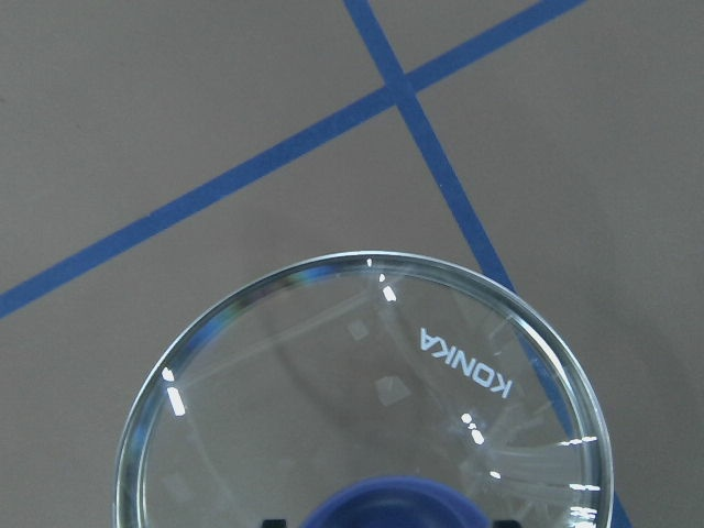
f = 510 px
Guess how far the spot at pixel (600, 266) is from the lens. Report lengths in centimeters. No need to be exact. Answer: 25 cm
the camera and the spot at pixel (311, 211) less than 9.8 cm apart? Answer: No
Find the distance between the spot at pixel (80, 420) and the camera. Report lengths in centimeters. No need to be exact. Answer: 25 cm
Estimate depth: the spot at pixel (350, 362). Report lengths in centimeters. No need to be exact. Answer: 23 cm
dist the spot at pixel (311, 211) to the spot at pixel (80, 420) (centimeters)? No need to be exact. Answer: 15 cm
